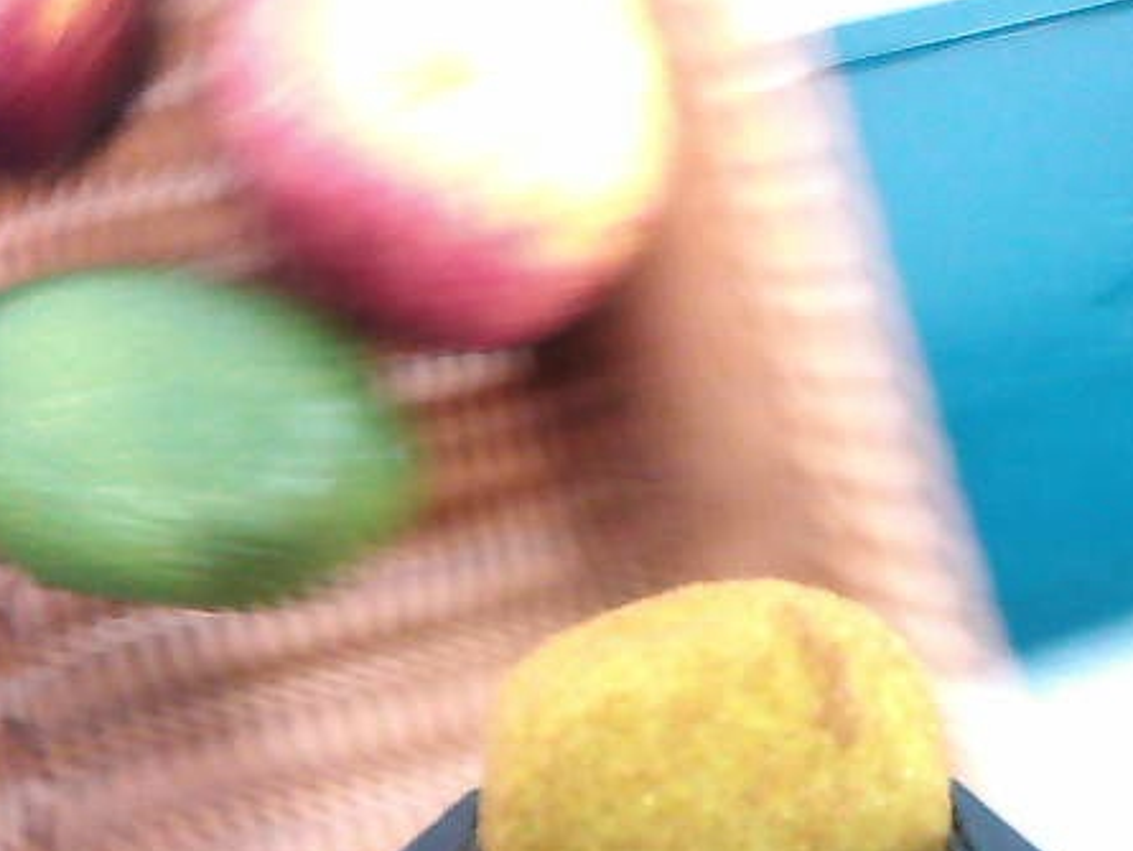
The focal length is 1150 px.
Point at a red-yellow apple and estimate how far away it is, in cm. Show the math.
Pixel: (451, 108)
Edge pixels: (225, 138), (673, 138)
Apparent size = 673 - 225 = 448 px
True size ~ 7.3 cm
Depth = focal length * true size / apparent size = 1150 * 7.3 / 448 = 18.7 cm
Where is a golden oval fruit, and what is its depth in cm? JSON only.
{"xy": [716, 849], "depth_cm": 9.7}
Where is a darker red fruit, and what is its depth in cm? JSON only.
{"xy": [3, 34], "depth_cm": 18.8}
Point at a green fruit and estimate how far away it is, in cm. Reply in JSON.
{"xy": [156, 439], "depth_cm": 18.5}
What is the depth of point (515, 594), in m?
0.235
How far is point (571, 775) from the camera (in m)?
0.101
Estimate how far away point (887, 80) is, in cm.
27.9
